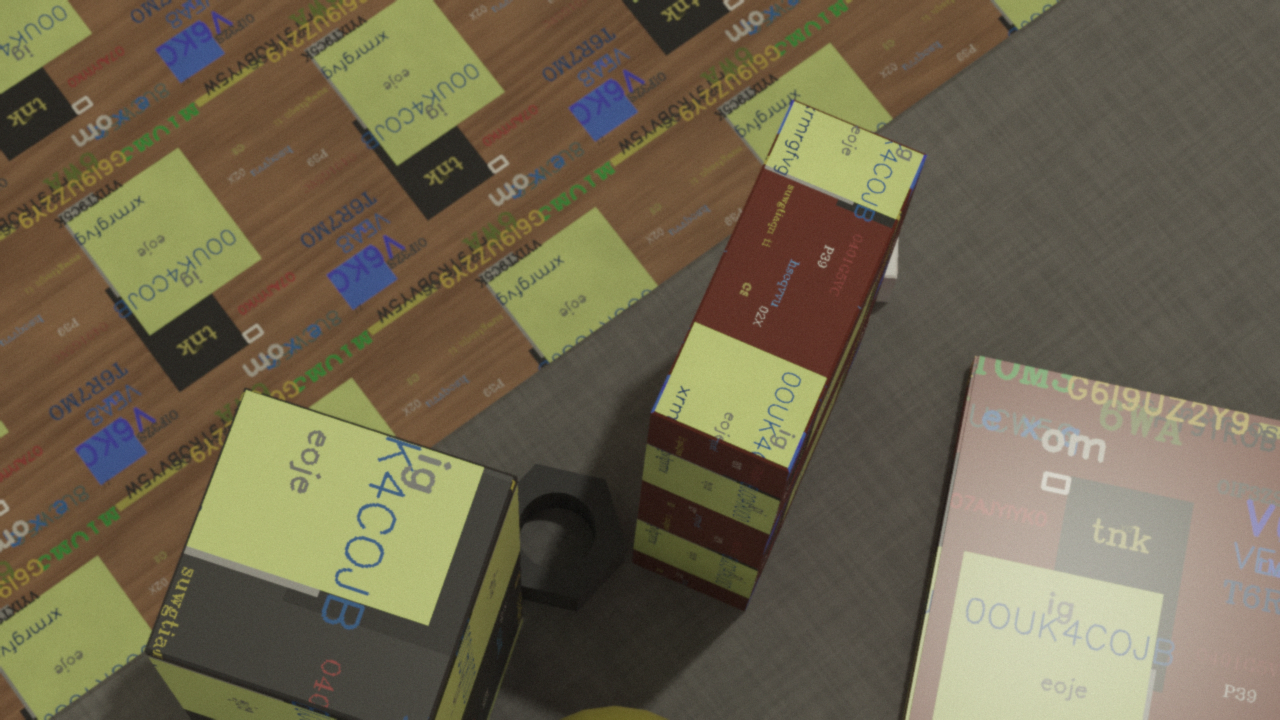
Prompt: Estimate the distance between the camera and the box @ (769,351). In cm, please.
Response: 76.1

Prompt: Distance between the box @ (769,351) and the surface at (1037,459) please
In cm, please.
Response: 19.1

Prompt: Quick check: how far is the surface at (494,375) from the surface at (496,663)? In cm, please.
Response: 80.9

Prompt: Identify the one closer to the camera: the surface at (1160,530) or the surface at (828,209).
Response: surface at (828,209)

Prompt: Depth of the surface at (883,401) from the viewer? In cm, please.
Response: 94.2

